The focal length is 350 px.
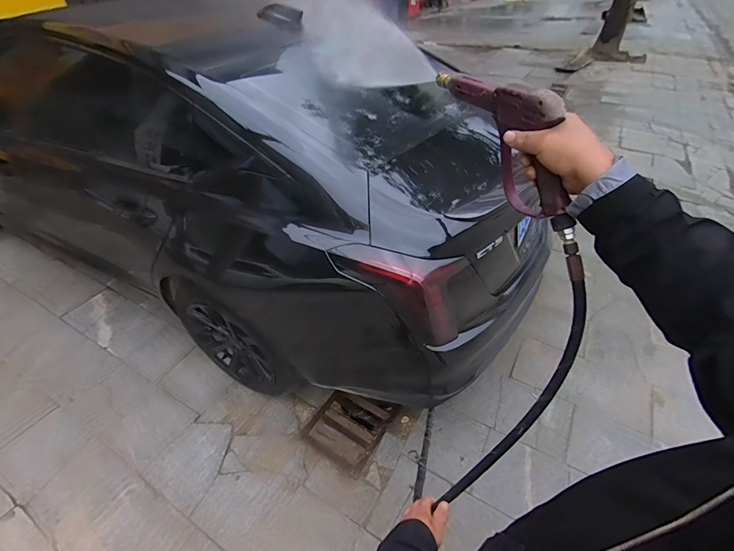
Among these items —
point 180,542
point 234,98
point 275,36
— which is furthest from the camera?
point 275,36

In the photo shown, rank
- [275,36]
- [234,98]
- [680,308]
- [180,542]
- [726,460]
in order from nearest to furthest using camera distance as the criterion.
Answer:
[726,460], [680,308], [234,98], [180,542], [275,36]

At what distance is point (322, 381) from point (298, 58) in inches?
54.91

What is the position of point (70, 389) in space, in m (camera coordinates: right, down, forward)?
(-1.549, 0.597, 1.851)

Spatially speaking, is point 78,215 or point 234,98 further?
point 78,215

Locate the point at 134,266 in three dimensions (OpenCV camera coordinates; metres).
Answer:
(-1.290, -0.051, 1.966)

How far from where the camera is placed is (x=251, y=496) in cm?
145.6

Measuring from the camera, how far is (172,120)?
225.4 centimetres

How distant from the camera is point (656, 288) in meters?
0.419

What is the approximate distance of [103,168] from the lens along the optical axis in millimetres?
1585

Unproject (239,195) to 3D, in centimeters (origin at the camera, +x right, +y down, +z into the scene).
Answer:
(-68.4, -42.8, 190.5)

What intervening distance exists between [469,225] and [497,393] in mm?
1038

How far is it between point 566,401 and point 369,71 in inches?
63.93

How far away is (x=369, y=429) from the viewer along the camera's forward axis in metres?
1.648

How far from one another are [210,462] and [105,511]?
40.3 centimetres

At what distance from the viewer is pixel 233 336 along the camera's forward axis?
159.7 centimetres

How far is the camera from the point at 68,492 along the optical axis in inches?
57.97

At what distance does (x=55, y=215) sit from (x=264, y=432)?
171.7 cm

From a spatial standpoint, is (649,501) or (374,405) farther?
(374,405)

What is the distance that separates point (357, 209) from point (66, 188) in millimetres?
1598

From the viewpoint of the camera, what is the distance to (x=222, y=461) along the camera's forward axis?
1569 mm

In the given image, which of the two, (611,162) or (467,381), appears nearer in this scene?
(611,162)

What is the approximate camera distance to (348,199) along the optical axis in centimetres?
120.8
